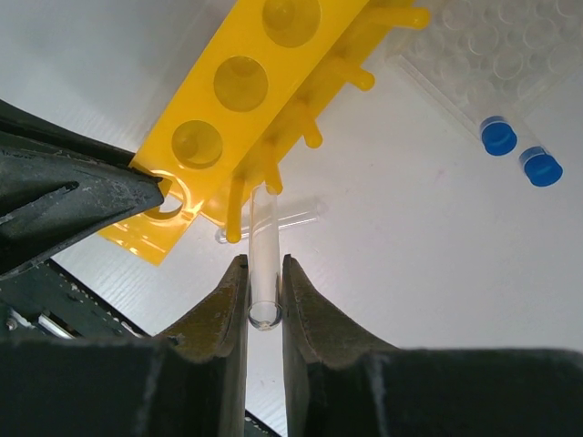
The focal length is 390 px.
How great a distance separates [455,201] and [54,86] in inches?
11.29

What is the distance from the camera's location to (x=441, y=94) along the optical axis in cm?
24.8

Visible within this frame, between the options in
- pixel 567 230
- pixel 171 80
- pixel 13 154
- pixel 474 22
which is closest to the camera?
pixel 13 154

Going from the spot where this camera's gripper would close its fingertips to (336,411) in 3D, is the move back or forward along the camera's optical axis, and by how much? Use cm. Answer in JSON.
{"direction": "back", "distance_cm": 9.9}

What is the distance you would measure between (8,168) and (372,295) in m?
0.246

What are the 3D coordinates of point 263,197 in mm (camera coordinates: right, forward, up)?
(-13, 176, 10)

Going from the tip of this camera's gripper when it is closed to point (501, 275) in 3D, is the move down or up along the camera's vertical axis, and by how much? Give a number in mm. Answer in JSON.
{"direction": "down", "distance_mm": 24}

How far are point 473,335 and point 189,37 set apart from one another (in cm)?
29.8

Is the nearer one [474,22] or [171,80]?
[474,22]

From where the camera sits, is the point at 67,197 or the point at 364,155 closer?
the point at 67,197

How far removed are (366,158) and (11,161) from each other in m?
0.201

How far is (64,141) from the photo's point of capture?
162 millimetres

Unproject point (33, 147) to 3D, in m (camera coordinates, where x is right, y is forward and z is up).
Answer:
(-0.100, 0.145, 0.028)

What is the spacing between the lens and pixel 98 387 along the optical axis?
30mm

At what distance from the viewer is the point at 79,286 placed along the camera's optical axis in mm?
316

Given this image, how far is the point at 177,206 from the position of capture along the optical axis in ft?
0.637

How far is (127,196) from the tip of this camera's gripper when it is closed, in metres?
0.072

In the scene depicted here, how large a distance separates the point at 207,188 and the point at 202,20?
126 mm

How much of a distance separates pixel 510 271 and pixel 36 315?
1.254 feet

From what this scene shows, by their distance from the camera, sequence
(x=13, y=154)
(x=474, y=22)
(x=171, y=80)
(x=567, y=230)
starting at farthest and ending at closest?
(x=567, y=230) > (x=171, y=80) > (x=474, y=22) > (x=13, y=154)

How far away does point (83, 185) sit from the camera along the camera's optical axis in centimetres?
16.1

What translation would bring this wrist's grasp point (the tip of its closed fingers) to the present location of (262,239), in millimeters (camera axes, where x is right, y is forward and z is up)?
(-2, 2, 9)

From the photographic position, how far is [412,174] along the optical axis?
26.9cm

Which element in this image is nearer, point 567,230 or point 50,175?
point 50,175

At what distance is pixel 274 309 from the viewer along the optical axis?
4.73 inches

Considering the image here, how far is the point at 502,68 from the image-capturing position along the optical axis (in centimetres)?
24.0

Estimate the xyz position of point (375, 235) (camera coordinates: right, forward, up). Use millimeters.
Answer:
(60, 286, -12)
